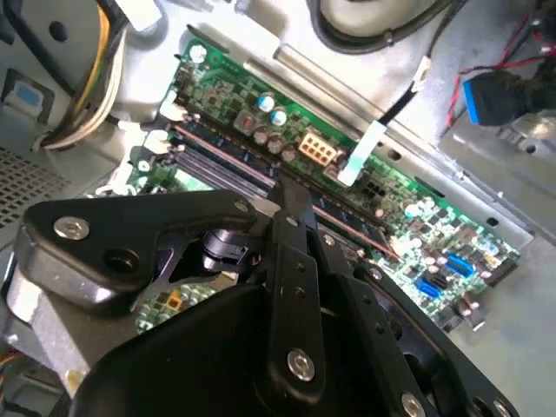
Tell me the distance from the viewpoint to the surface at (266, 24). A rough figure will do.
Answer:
It's about 7in away.
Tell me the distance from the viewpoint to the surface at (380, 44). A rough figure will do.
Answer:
It's about 7in away.
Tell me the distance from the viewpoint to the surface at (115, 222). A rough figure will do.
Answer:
It's about 3in away.
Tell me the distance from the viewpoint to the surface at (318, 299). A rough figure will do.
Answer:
It's about 3in away.
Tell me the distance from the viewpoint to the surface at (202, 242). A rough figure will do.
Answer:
It's about 4in away.
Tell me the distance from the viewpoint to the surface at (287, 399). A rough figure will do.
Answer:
It's about 2in away.
